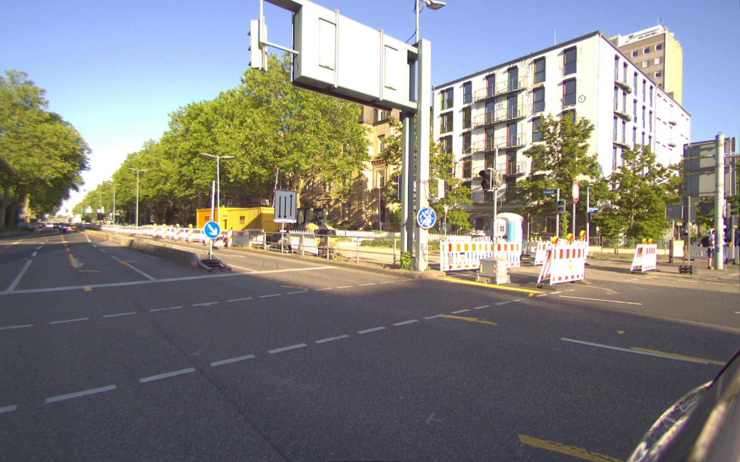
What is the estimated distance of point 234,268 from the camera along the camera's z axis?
13.1m

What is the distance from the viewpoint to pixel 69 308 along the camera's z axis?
6994mm

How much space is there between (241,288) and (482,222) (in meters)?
38.7

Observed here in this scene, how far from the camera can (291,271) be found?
12.2 metres

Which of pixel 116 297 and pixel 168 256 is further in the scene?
pixel 168 256

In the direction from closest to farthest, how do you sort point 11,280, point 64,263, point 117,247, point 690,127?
1. point 11,280
2. point 64,263
3. point 117,247
4. point 690,127

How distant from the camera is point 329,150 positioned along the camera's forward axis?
45679 millimetres

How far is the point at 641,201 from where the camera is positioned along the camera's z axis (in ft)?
103

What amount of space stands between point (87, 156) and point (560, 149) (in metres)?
73.5

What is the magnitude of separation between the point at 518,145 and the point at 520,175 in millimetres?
3294

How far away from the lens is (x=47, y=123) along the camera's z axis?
174ft

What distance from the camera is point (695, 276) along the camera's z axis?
1337cm

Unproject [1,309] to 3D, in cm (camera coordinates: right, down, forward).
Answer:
(-655, 144, 689)

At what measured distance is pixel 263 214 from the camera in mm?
24150

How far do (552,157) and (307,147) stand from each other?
870 inches

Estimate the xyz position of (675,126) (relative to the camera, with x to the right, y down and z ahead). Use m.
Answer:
(40.45, -12.59, 49.82)

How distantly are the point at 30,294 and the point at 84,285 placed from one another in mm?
1262

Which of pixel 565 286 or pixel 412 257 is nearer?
pixel 565 286

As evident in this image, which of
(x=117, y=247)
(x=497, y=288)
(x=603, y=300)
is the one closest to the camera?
(x=603, y=300)

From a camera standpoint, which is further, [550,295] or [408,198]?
[408,198]

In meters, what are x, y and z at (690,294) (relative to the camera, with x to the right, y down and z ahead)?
(7.57, 1.51, 8.90)

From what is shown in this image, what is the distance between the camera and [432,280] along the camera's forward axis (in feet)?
34.2

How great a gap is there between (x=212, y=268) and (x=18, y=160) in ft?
176
